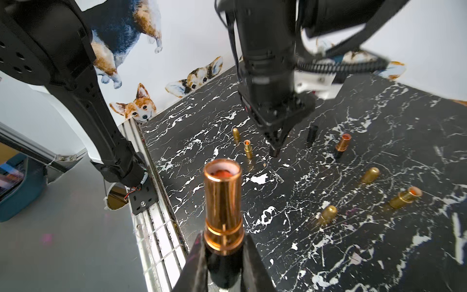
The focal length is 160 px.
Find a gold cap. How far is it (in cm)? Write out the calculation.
Location: (372, 173)
Edge pixels: (363, 183), (377, 168)
Size in pixels = sqrt((377 - 363)**2 + (183 - 168)**2) = 21 px
Physical size ~ 4.0 cm
Distance from the camera = focal length * physical size / size in pixels = 160 * 4.0 / 21 = 30.5 cm
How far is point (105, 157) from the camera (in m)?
0.34
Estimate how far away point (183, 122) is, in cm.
60.0
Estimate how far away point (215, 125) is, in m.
0.55
